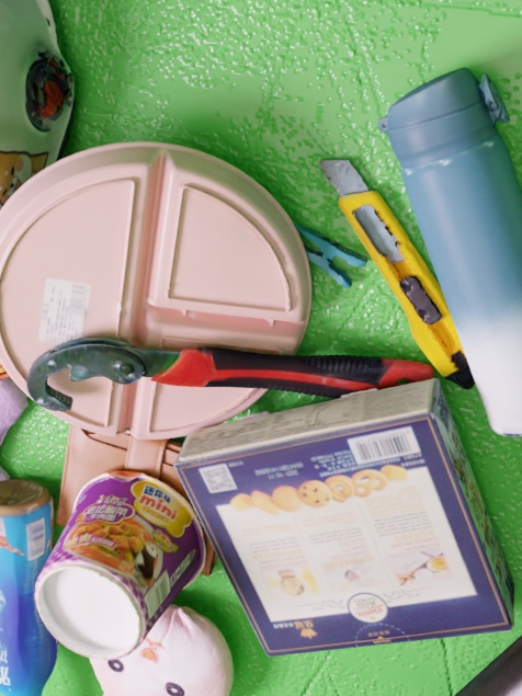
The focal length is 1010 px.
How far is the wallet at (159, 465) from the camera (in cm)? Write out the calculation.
Opposite edges: (56, 519), (210, 543)
Real size ~ 12.0 cm
Size in pixels = sqrt((210 - 56)**2 + (543 - 519)**2) = 156 px
Distance from the camera = focal length * real size / size in pixels = 1010 * 12.0 / 156 = 77.7 cm
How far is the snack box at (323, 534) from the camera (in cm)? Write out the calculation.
Opposite edges: (219, 555), (484, 500)
Real size ~ 18.5 cm
Size in pixels = sqrt((484 - 219)**2 + (555 - 500)**2) = 271 px
Distance from the camera = focal length * real size / size in pixels = 1010 * 18.5 / 271 = 68.9 cm
